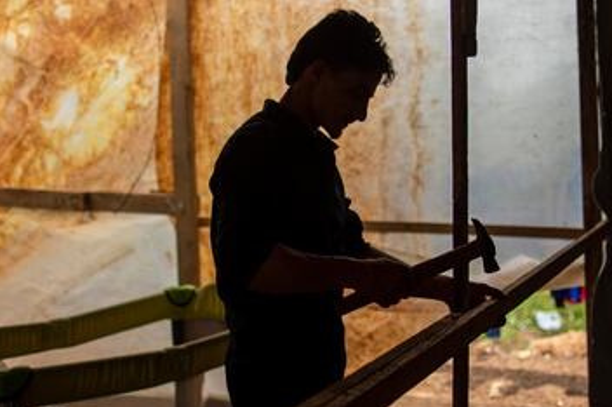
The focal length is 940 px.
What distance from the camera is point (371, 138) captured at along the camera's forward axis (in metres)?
5.18

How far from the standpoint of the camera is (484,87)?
4.87 m

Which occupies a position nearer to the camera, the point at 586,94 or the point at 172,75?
the point at 586,94

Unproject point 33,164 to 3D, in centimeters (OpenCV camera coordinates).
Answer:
(-185, -27, 630)

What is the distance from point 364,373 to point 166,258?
13.5 feet

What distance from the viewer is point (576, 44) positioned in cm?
464

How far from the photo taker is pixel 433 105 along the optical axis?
502 centimetres

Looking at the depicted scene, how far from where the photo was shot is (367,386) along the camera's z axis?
67.7 inches

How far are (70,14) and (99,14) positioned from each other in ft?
0.82

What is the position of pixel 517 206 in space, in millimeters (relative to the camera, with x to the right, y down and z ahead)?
(1080, 12, 4867)

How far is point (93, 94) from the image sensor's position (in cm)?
598

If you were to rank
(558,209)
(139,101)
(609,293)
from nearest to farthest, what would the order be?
(609,293) < (558,209) < (139,101)

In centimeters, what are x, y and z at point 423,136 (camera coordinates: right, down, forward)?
(63, -36, 507)

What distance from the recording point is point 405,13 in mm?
5028

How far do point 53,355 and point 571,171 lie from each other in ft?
11.5

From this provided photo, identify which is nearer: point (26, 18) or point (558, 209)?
point (558, 209)

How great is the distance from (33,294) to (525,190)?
3.39m

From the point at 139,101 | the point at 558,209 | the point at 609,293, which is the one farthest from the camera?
the point at 139,101

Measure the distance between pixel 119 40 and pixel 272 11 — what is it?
1108mm

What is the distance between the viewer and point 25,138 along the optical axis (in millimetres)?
6326

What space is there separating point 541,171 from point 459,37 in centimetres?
248

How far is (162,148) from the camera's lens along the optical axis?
5.74 metres
